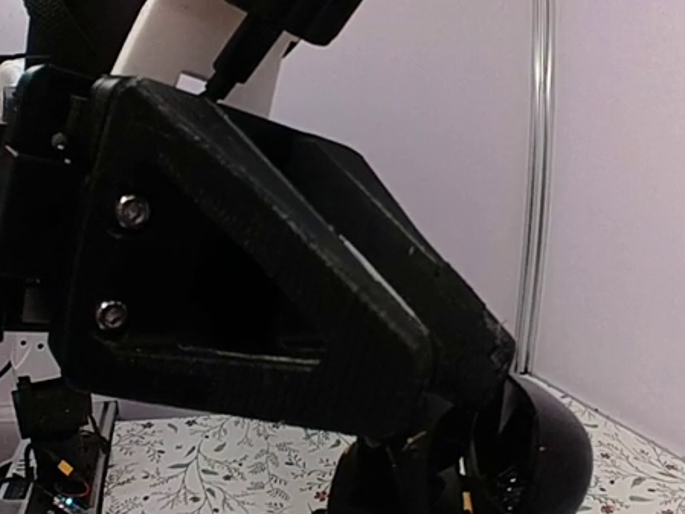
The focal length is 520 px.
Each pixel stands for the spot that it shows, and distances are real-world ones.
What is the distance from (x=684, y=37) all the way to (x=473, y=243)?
49.2 centimetres

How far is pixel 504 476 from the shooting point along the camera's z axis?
7.8 centimetres

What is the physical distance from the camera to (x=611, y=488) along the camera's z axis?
51.8cm

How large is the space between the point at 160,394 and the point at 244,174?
0.042m

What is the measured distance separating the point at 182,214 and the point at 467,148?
81.5 centimetres

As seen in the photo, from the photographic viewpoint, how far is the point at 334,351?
7.3 cm

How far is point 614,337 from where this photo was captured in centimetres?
72.7

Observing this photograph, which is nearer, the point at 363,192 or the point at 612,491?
the point at 363,192

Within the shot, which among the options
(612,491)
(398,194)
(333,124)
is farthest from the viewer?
(398,194)

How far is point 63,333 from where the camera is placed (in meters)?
0.095

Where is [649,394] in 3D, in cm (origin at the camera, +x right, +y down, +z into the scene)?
(44.6, 20.3, 65.1)

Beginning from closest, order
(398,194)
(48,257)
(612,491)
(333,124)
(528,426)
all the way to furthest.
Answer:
1. (528,426)
2. (48,257)
3. (612,491)
4. (333,124)
5. (398,194)

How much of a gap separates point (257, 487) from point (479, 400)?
54.1 centimetres

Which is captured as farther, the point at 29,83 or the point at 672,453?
the point at 672,453

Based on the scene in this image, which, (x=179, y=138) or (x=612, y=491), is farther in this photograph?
(x=612, y=491)

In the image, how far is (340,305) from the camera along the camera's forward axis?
7.2cm

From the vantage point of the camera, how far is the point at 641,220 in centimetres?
67.4

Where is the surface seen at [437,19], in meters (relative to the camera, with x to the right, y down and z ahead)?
(0.151, -0.398, 0.796)

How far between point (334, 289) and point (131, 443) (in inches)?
26.22

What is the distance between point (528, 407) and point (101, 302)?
0.265 feet

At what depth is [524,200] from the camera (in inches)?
35.75

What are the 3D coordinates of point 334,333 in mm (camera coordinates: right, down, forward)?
(-1, 11, 73)

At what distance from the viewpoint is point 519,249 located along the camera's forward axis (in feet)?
3.020
